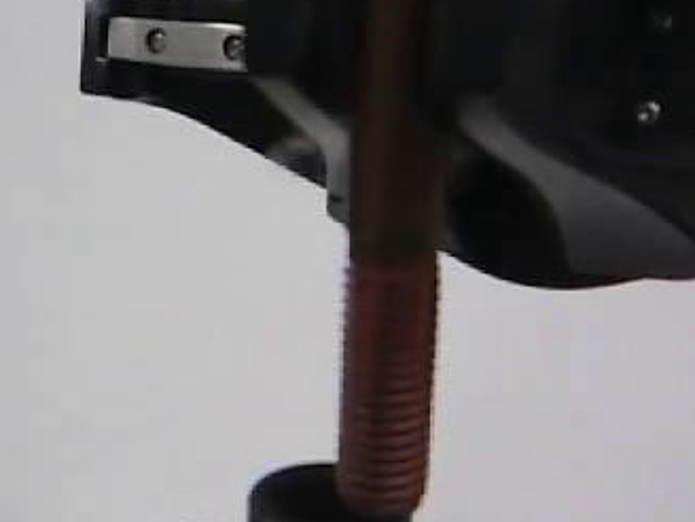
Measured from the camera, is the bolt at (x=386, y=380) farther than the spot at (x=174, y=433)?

Nope

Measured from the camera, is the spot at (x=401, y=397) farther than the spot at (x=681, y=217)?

Nope

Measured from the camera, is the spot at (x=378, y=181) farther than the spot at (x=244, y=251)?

Nope

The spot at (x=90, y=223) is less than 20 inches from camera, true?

Nope

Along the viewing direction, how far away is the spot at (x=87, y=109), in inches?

27.5 inches

